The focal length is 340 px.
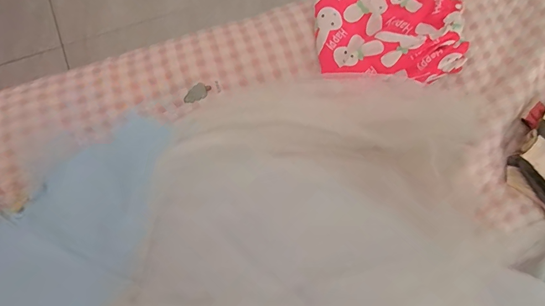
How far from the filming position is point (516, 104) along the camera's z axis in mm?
477

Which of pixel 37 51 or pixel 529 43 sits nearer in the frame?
pixel 529 43

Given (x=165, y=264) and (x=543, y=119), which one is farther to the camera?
(x=543, y=119)

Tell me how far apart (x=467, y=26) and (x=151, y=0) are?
0.856 m

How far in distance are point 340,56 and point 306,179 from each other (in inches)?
8.67

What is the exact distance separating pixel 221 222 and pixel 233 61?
277 mm

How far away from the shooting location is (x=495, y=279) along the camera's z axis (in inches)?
11.31

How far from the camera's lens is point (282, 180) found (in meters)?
0.338

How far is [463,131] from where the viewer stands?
0.463m

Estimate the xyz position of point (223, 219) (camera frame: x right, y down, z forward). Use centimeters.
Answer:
(-4.6, 6.2, 32.2)

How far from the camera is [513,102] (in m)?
0.476

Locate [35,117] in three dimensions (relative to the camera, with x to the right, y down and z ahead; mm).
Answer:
(-331, -50, 499)

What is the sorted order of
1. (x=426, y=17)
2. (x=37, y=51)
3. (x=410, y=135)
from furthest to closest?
(x=37, y=51) > (x=426, y=17) > (x=410, y=135)

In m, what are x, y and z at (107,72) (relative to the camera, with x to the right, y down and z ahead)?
(-0.245, -0.120, 0.527)

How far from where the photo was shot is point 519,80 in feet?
1.570

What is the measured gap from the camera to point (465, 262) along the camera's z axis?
0.298 metres

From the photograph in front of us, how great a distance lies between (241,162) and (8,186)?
354 mm

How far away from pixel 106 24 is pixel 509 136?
3.393 feet

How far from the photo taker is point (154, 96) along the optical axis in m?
0.503

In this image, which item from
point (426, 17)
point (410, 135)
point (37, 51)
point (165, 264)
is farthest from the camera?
point (37, 51)

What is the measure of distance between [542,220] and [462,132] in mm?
160

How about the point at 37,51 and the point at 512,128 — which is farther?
the point at 37,51

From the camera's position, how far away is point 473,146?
465mm
